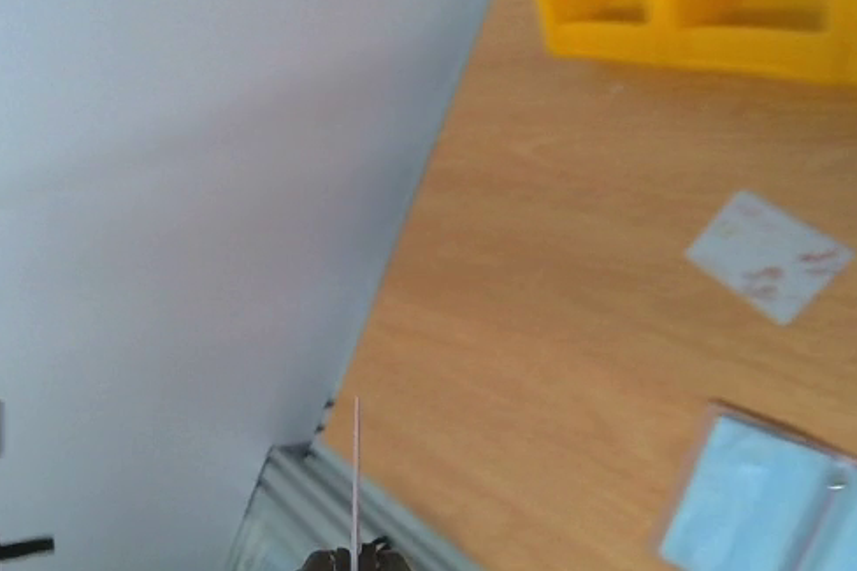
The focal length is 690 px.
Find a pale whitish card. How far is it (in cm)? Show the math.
Pixel: (761, 250)
Opposite edges: (716, 216), (819, 290)
Apparent size = √((819 - 716)² + (290 - 216)²) = 127 px
Actual size ≈ 8.2 cm
Distance = focal length · actual size / apparent size = 690 · 8.2 / 127 = 44.6 cm
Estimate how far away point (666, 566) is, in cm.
42.6
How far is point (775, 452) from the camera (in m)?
0.390
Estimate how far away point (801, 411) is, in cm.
38.8
